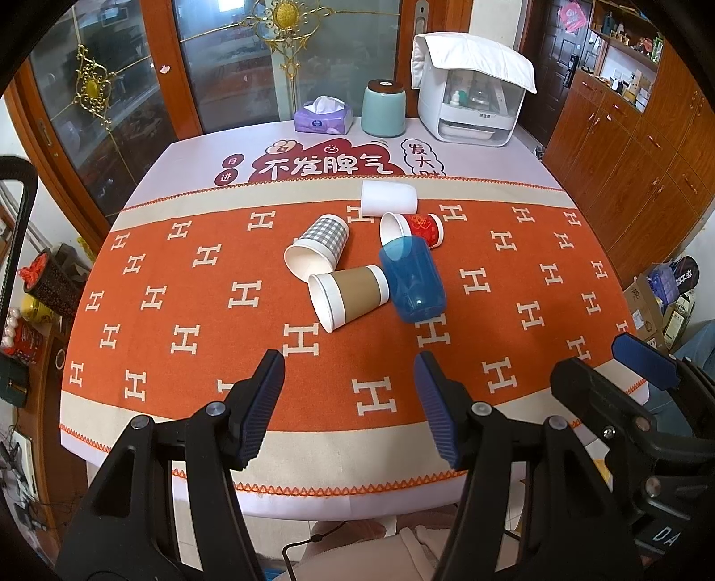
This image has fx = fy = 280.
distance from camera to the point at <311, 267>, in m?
0.383 m.
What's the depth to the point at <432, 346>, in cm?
About 34.6 cm.
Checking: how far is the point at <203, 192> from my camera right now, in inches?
Looks like 20.6 in.
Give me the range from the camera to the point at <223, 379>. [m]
About 0.317 m from the camera.
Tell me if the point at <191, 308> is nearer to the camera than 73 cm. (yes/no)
Yes
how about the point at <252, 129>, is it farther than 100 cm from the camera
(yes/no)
No
